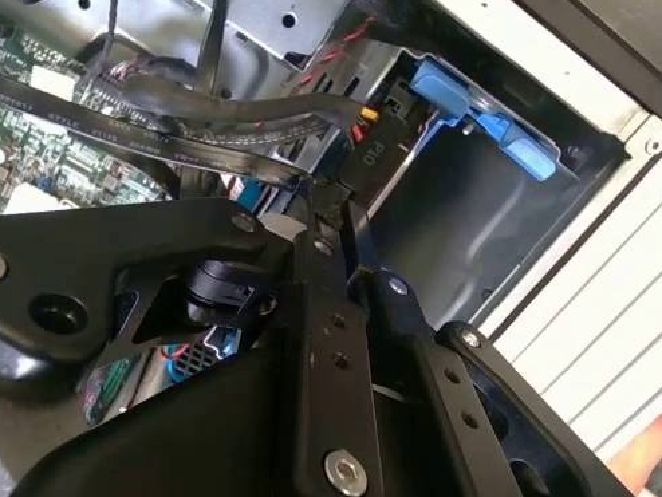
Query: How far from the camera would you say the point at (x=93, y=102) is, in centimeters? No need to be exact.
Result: 27 cm
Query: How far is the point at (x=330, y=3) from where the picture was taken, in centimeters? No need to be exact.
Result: 19 cm
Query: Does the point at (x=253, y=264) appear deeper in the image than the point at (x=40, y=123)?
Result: nope
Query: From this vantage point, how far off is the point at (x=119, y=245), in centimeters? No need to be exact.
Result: 8 cm
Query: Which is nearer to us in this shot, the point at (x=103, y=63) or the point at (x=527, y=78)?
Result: the point at (x=527, y=78)
